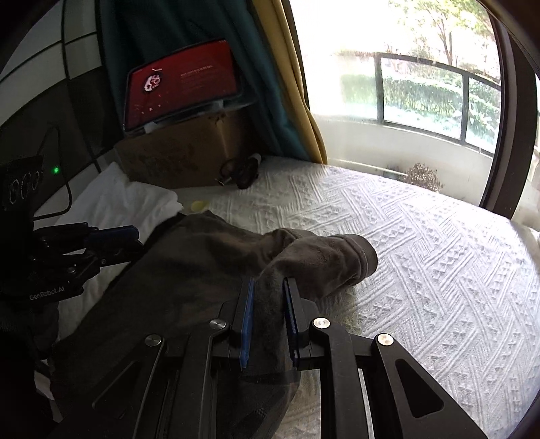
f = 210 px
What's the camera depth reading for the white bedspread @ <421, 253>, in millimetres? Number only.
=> 193
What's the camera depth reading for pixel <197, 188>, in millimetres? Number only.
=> 376
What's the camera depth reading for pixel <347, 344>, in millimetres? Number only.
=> 63
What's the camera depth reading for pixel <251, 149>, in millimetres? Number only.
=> 405
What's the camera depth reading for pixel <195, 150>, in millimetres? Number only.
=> 324
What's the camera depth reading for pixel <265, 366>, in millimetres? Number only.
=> 108
